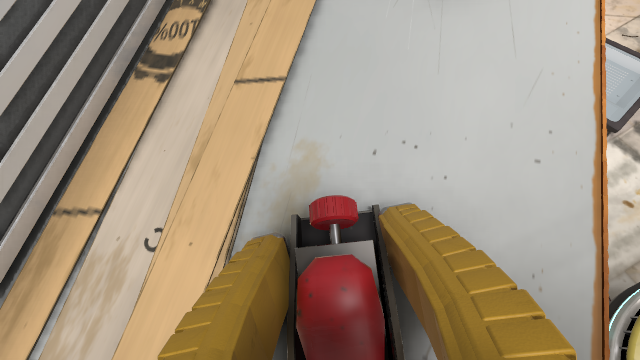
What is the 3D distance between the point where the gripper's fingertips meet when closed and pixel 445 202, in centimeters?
6.8

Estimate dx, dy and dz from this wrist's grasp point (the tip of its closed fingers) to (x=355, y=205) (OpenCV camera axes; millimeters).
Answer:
(10, -22, 1)

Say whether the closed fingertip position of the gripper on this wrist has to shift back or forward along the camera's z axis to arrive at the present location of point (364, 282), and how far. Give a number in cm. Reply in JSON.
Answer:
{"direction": "back", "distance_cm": 3.4}

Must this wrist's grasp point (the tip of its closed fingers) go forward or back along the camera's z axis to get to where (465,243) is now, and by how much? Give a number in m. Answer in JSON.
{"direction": "back", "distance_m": 0.058}

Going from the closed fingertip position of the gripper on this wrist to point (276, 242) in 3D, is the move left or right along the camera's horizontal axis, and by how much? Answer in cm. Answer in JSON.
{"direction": "left", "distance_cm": 2.9}

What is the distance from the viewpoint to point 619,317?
68.6 centimetres

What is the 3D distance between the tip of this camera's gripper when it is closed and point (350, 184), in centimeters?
4.5

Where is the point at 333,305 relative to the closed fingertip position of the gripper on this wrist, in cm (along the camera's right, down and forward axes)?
(-0.3, 1.5, -3.5)

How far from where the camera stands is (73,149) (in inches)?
8.91

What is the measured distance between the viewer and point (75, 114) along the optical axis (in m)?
0.237

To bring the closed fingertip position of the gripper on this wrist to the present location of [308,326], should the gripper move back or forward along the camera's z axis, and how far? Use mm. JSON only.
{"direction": "back", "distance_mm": 35}

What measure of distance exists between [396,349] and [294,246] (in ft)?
0.216

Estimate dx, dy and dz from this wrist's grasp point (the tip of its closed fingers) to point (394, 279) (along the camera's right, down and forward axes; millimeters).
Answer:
(31, 17, 6)

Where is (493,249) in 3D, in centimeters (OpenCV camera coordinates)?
(9.0, 3.6, 16.8)

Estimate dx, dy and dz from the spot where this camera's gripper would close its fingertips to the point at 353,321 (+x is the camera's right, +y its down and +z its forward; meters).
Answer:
(0.005, 0.021, -0.038)

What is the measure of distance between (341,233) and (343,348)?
6.1 centimetres

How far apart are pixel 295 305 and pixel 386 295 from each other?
41 millimetres

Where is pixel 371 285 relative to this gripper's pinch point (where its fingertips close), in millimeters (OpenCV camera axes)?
(13, 8, -33)

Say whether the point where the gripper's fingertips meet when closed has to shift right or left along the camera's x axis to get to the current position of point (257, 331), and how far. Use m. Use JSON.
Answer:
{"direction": "left", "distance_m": 0.029}

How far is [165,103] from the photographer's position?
0.791ft
